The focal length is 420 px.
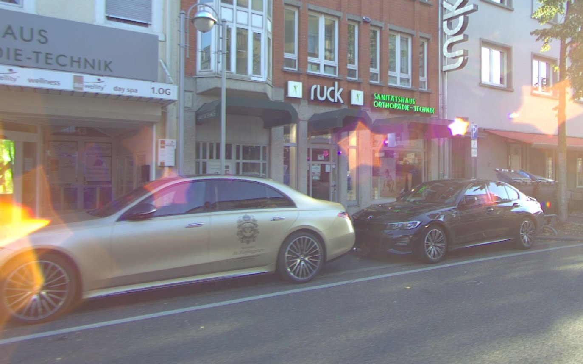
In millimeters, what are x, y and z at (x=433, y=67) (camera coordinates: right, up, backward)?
(4826, 3737, -14005)

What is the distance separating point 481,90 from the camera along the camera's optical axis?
15.4 m

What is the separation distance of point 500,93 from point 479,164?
2.93 m

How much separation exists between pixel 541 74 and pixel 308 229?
55.6 ft

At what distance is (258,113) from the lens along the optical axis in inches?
420

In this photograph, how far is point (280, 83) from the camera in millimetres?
10796

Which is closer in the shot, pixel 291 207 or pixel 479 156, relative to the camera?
pixel 291 207

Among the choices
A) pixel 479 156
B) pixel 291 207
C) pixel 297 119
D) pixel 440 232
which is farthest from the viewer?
pixel 479 156

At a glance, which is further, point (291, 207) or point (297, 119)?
point (297, 119)

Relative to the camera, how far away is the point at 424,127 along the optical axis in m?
13.6

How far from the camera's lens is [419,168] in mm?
13917

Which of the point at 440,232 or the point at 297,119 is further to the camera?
the point at 297,119

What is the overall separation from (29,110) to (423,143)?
11.2 meters

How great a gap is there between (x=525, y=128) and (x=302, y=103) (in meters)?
10.8

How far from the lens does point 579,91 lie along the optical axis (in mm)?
10233

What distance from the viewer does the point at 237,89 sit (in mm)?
9918

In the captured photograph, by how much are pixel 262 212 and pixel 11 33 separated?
5204 mm

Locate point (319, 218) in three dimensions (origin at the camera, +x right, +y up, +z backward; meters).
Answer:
(0.40, -0.51, -6.14)

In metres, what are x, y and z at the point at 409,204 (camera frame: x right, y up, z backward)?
(2.11, -0.39, -7.51)

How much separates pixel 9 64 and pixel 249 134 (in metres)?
5.19

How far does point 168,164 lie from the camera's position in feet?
30.9

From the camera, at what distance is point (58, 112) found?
8.16 m

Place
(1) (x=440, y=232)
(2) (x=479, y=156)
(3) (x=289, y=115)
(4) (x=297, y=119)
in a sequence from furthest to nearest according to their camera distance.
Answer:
(2) (x=479, y=156)
(4) (x=297, y=119)
(3) (x=289, y=115)
(1) (x=440, y=232)
